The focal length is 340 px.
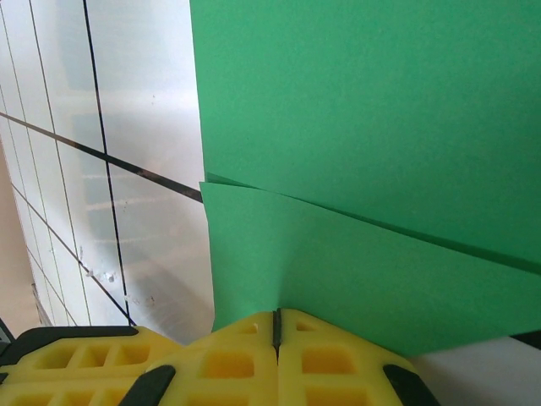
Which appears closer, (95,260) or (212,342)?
(212,342)

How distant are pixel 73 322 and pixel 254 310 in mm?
344

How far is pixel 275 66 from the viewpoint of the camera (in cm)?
7.7

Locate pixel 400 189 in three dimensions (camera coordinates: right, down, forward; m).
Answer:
(0.024, -0.003, 0.062)

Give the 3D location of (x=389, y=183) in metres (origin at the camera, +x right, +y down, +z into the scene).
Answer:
(0.022, -0.004, 0.063)

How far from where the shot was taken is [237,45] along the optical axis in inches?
3.34

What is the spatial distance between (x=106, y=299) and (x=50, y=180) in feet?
0.410

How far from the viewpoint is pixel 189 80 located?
104mm

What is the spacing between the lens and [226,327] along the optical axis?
0.260 feet

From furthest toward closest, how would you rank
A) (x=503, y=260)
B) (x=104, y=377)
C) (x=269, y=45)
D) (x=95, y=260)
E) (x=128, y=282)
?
(x=95, y=260)
(x=128, y=282)
(x=104, y=377)
(x=269, y=45)
(x=503, y=260)

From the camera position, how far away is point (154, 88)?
12.1 centimetres

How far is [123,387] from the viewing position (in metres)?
0.097

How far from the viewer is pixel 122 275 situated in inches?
7.70

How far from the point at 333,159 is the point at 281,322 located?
0.041 meters

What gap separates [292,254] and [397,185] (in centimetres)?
3.4

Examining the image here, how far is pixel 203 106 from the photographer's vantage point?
0.332 feet

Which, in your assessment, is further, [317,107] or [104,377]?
[104,377]

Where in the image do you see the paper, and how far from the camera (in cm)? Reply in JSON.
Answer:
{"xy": [380, 127], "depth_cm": 6.2}
